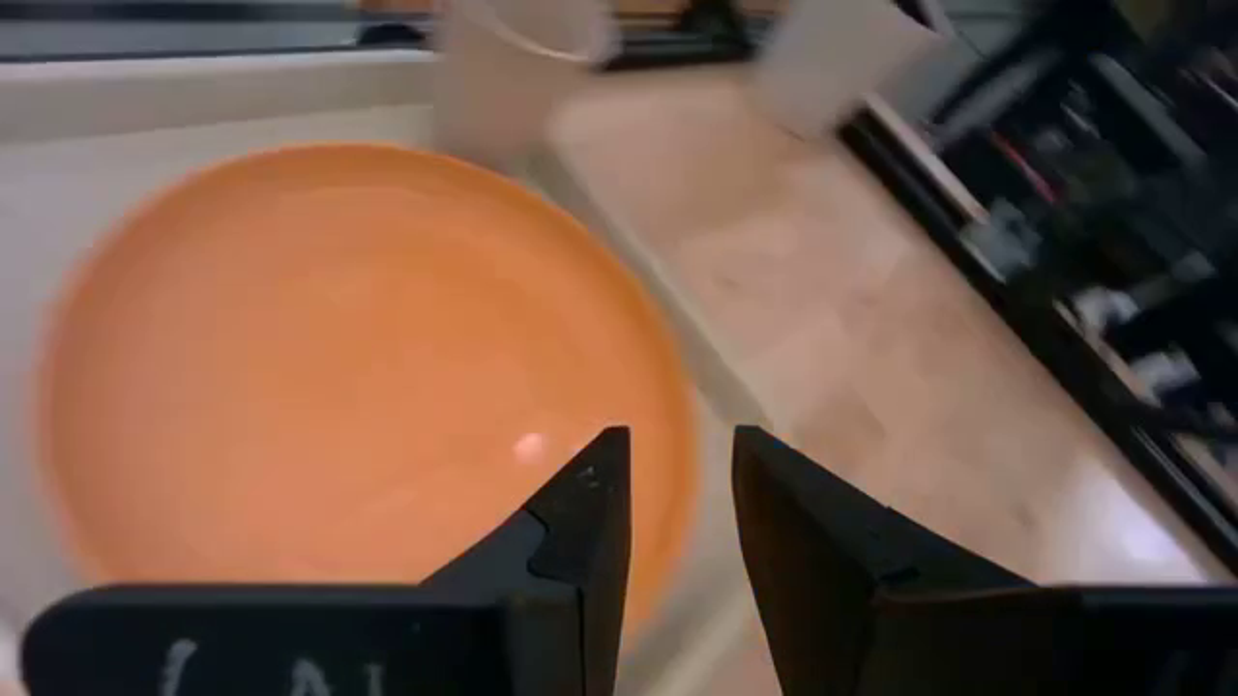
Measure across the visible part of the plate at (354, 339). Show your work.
True size ~ 26.8 cm
Edges: (48, 345), (689, 405)
Apparent size = sqrt((689 - 48)**2 + (405 - 345)**2) = 644 px
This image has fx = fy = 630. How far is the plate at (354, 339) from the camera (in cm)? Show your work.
Distance = focal length * true size / apparent size = 630 * 26.8 / 644 = 26.2 cm
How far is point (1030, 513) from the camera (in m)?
0.488
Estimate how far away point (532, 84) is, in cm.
30.5
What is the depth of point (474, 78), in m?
0.309
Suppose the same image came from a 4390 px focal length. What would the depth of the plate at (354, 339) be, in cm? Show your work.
Distance = focal length * true size / apparent size = 4390 * 26.8 / 644 = 182.7 cm
